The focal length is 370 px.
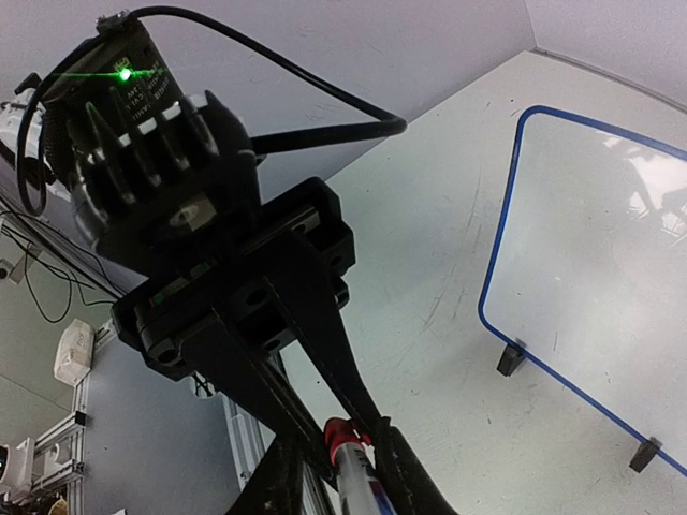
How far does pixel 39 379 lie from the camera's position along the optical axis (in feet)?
2.532

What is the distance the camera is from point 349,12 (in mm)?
523

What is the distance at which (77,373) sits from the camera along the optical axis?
2.220ft

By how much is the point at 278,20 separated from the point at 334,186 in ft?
1.007

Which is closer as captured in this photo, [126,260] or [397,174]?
[126,260]

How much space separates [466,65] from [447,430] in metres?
0.655

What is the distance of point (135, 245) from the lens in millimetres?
69

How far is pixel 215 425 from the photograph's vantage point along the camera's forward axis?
45.3 centimetres

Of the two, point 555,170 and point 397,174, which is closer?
point 555,170

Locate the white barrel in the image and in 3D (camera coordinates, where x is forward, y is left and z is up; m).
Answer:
(363, 491), at (0.075, -0.006, -0.055)

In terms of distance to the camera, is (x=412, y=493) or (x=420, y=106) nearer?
(x=412, y=493)

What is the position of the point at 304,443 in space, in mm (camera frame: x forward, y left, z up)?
(113, 11, -62)

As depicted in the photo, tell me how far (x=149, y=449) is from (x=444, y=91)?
835mm

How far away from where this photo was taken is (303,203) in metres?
0.149

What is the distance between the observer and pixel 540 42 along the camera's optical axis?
0.626 meters

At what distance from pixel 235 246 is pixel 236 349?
0.038 m

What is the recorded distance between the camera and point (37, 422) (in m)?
0.878

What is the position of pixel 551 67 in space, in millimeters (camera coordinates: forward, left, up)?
(560, -412, 367)
